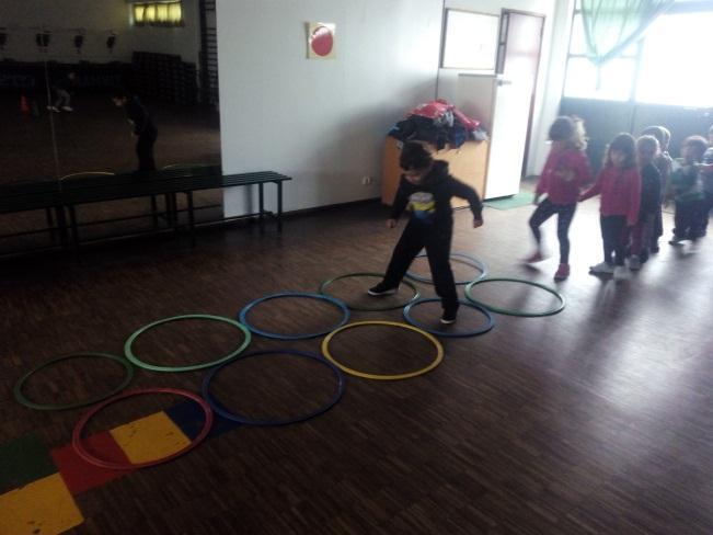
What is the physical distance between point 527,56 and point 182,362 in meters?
7.48

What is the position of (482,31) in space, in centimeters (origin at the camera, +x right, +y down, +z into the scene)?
(177, -332, 815)

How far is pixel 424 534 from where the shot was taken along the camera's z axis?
2.39 m

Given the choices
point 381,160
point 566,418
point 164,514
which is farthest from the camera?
point 381,160

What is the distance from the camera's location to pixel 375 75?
286 inches

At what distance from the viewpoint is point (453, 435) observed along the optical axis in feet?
9.95

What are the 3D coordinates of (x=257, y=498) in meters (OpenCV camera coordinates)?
(-0.44, 1.02, 2.56)

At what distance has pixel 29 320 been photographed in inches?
163

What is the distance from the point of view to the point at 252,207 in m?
6.69

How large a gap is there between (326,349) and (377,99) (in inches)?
177

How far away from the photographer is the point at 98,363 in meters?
3.62

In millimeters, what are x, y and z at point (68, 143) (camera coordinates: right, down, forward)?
(-2722, -1175, 5469)

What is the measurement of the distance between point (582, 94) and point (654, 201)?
4.55 meters

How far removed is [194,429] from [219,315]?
4.67 feet

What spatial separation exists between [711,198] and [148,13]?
6.26 meters

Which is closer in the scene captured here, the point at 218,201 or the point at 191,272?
the point at 191,272

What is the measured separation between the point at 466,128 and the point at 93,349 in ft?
17.2

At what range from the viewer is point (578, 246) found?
6.35m

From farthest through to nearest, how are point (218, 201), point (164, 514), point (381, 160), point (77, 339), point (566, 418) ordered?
point (381, 160) → point (218, 201) → point (77, 339) → point (566, 418) → point (164, 514)

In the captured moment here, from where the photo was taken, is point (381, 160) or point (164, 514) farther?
point (381, 160)

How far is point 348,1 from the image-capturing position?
6.67 m

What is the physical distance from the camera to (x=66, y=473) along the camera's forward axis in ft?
8.79

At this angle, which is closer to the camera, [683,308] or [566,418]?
[566,418]
